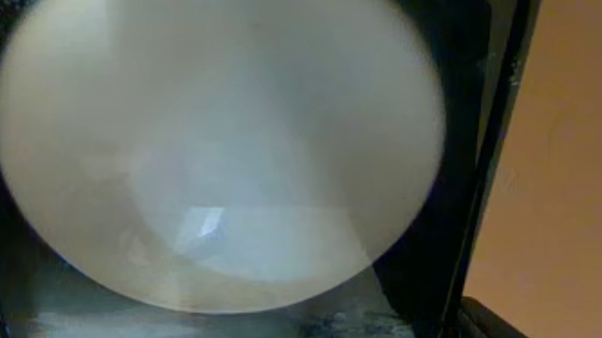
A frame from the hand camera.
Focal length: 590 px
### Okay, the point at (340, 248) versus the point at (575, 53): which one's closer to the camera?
the point at (340, 248)

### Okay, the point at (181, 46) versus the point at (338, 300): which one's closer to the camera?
the point at (181, 46)

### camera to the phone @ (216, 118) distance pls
7.2cm

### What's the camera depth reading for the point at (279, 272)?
8.6cm

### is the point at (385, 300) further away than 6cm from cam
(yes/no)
yes

